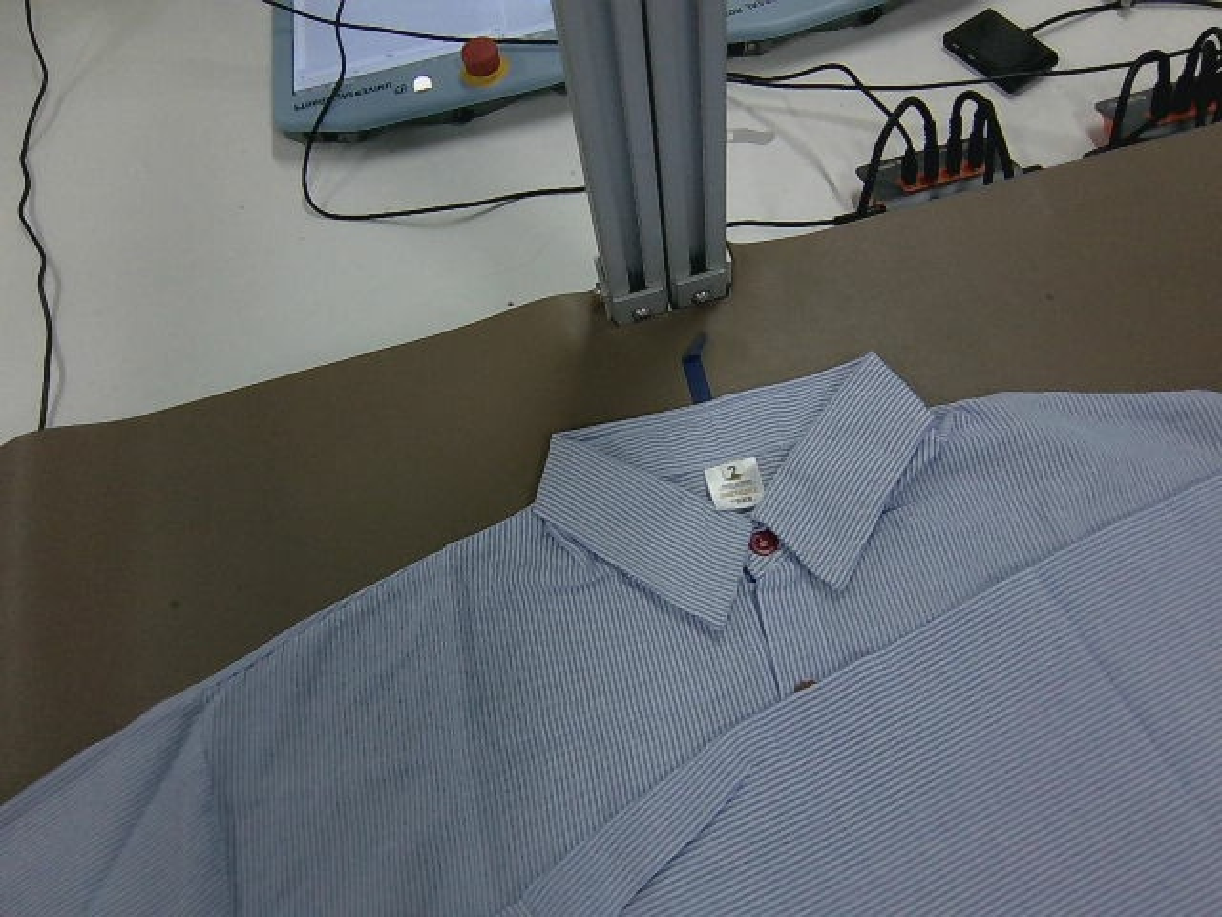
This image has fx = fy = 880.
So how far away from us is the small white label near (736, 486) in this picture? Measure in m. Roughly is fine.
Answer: Around 0.42 m.
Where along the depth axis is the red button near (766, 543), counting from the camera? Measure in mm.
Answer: 406 mm.
